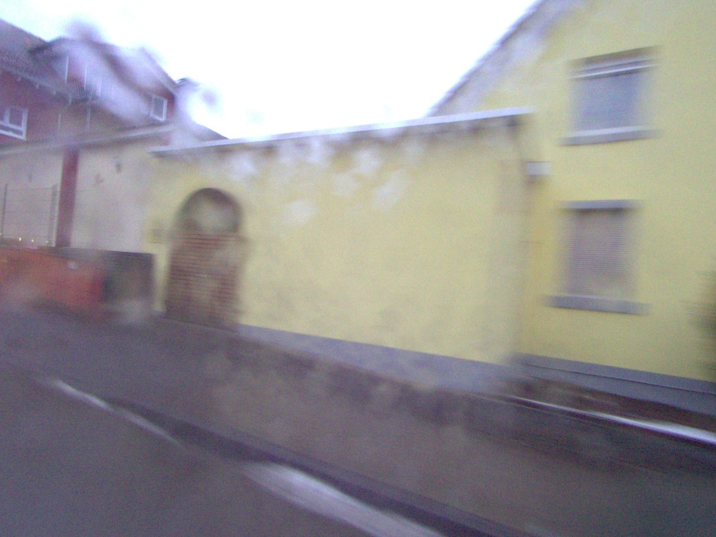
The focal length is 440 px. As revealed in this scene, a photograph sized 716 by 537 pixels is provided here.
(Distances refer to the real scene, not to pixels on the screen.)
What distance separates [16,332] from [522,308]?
8.14 m

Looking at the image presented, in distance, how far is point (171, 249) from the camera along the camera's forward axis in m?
9.08

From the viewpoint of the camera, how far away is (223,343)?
25.1 feet

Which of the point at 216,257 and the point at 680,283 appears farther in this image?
the point at 216,257

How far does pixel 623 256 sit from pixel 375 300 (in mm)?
3930

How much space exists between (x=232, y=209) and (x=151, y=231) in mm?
2505

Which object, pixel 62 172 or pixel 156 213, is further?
pixel 62 172

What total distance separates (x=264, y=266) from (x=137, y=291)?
3.34 m

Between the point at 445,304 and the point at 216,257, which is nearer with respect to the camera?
the point at 445,304

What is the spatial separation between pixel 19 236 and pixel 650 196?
16081mm

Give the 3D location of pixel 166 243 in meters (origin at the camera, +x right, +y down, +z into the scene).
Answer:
(-4.07, -0.50, 9.22)

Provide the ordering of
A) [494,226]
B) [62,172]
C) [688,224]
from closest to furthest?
[494,226] → [688,224] → [62,172]

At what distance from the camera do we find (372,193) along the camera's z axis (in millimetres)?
7121

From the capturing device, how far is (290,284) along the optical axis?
25.5 ft

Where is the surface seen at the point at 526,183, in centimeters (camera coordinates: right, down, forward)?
(185, -90, 497)

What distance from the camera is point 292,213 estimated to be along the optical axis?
7.81 m

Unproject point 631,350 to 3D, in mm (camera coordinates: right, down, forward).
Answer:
(4218, 1217, 6965)

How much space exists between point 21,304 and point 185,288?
3.42 meters

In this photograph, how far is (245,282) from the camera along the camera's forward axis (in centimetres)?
819

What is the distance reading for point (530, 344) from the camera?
25.2 ft

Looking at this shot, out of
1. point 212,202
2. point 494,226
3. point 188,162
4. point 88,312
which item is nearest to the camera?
point 494,226

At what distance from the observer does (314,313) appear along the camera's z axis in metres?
7.48

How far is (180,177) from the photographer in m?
9.08
